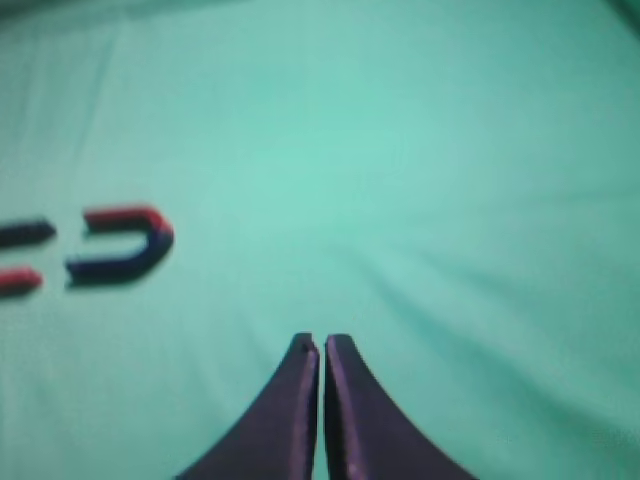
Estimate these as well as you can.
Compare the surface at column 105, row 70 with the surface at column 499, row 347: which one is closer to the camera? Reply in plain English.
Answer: Measured from the camera, the closer of the surface at column 105, row 70 and the surface at column 499, row 347 is the surface at column 499, row 347.
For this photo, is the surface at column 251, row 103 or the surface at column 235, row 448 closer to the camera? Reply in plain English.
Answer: Of the surface at column 251, row 103 and the surface at column 235, row 448, the camera is closer to the surface at column 235, row 448.
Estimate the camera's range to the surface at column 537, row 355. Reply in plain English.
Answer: The picture puts the surface at column 537, row 355 at a depth of 33.8 cm.
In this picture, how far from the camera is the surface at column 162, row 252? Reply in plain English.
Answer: The scene depth at the surface at column 162, row 252 is 43.8 cm.
